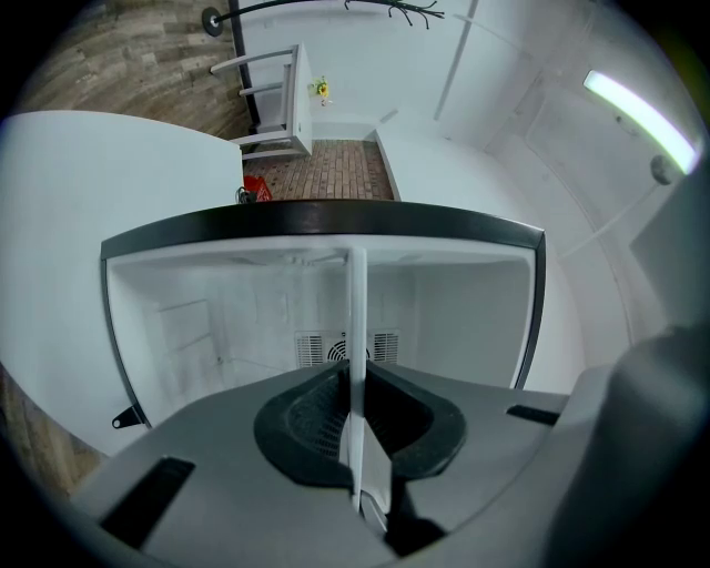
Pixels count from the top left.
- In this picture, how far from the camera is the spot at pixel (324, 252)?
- The estimated depth of the spot at pixel (324, 252) from the camera is 4 inches.
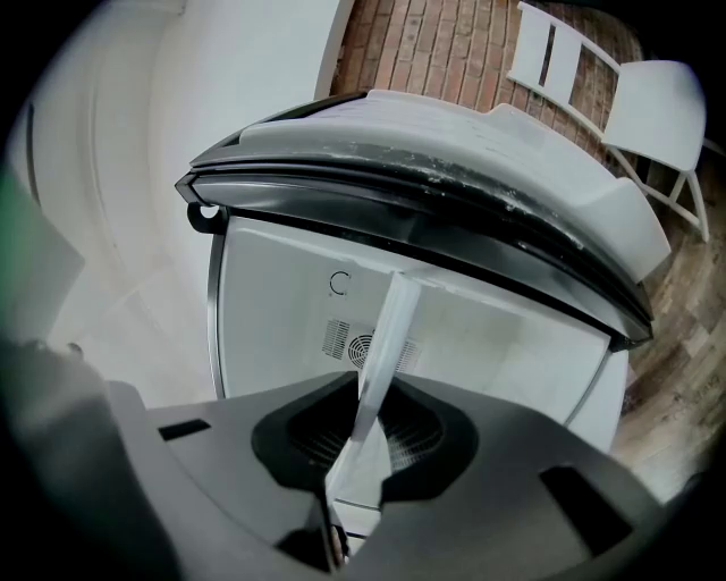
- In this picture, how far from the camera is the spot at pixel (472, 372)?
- The estimated depth of the spot at pixel (472, 372) from the camera is 12 inches.
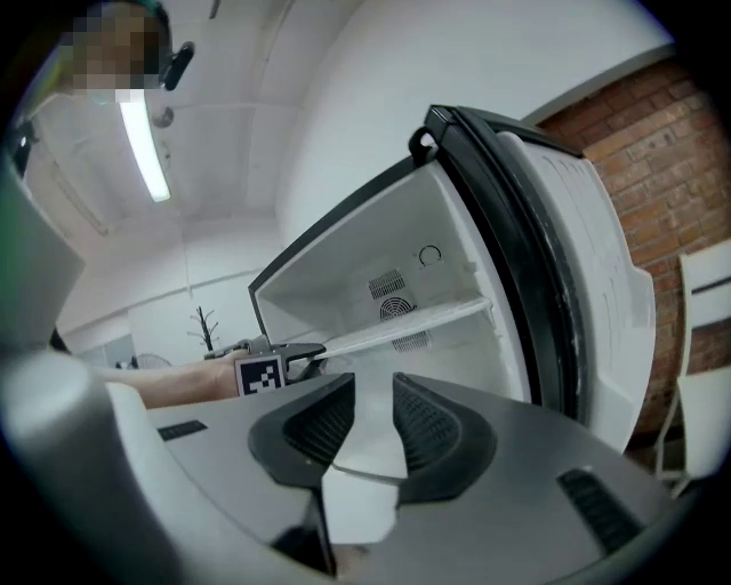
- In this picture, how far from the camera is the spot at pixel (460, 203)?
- The estimated depth of the spot at pixel (460, 203) from the camera is 6 inches.
